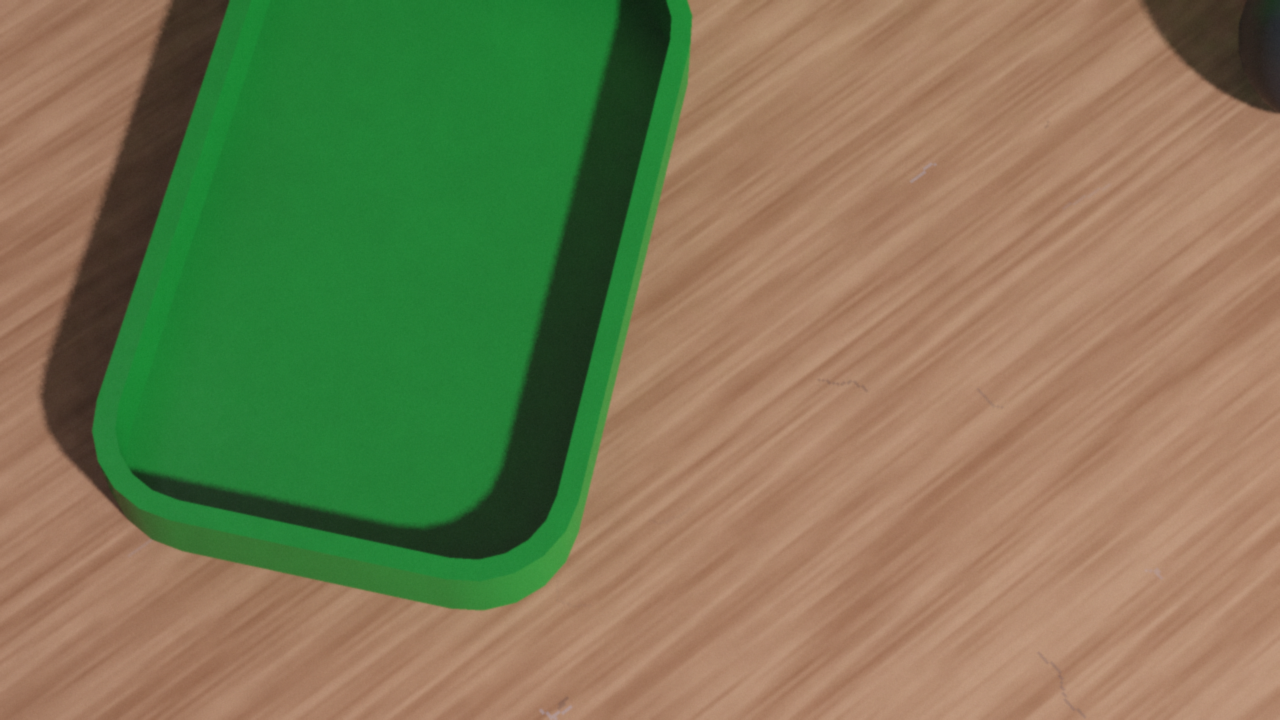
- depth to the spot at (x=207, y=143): 61.9 centimetres
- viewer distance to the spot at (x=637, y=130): 63.8 centimetres
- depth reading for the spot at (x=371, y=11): 65.0 centimetres
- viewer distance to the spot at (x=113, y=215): 62.9 centimetres
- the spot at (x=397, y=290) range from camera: 61.9 centimetres
